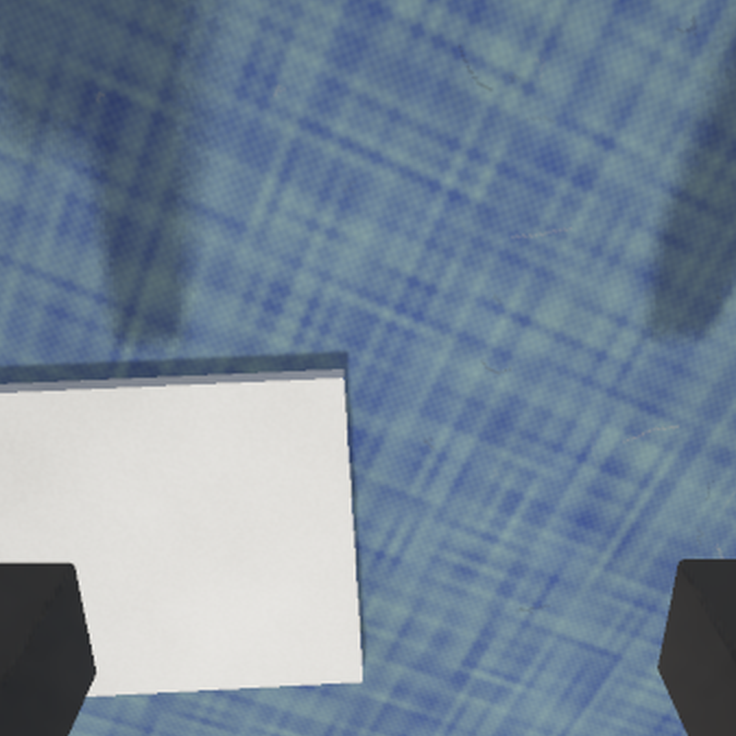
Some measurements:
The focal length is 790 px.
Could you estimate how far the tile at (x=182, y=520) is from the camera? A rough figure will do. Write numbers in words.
Five inches
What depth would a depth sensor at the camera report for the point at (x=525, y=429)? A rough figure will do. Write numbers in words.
Five inches
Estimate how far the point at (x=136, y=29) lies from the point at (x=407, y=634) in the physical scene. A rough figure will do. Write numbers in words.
Four inches
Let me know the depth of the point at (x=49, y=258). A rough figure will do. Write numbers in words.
Five inches
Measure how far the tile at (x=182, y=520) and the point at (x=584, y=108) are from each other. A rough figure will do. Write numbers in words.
Three inches
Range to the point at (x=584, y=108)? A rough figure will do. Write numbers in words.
Four inches
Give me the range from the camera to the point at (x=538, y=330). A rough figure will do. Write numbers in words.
Five inches
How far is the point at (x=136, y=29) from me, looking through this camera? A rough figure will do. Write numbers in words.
Four inches
